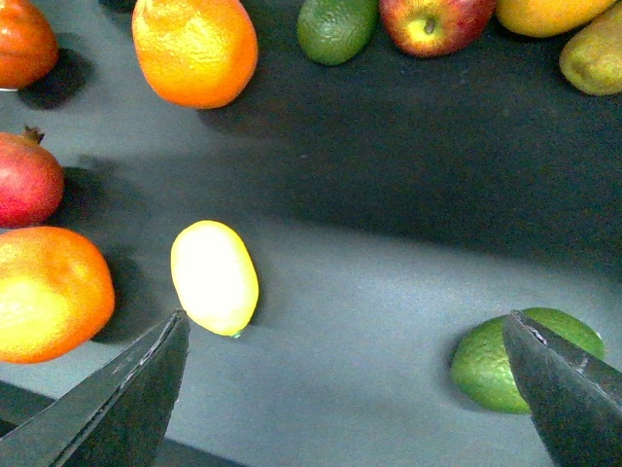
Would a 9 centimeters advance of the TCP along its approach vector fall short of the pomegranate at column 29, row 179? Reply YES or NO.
YES.
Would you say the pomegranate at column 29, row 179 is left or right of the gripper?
left
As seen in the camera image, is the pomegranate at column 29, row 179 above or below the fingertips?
Above.
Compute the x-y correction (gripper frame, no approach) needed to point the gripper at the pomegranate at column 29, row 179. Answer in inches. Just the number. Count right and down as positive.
(-9.0, 1.6)
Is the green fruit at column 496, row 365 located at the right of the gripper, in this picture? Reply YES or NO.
YES.
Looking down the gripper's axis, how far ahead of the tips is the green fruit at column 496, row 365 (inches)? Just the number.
2.5
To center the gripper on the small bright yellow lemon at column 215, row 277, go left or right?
left
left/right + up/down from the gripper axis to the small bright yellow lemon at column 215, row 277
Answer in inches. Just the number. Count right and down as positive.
(-2.7, 3.0)
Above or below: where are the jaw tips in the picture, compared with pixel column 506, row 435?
Above.
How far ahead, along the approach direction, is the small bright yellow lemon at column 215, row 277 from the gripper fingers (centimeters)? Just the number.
12.4
